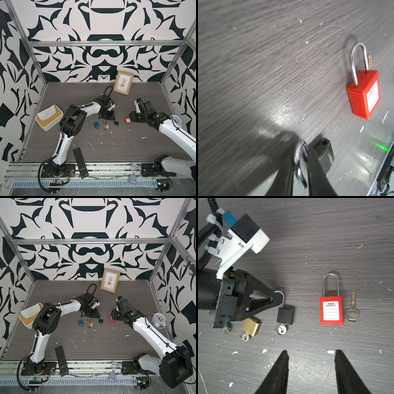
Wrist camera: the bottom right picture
[request] What is the forward (approach-axis) distance from the jaw tips to the black padlock near (285, 315)? Answer in a sentence.
[reply] The black padlock near (285, 315) is 0.130m ahead.
[request] Estimate the distance between the camera and the red padlock near (331, 311). Answer in a sentence.
[reply] That's 0.211m.
[request] Relative to the gripper, how far over to the left or right is the red padlock near (331, 311)? Tell me briefly.
[reply] Estimate: 0.035m right.
[request] Say whether the arm needs to shift left or right to align with the black padlock near (285, 315). Tell me briefly.
[reply] Left.
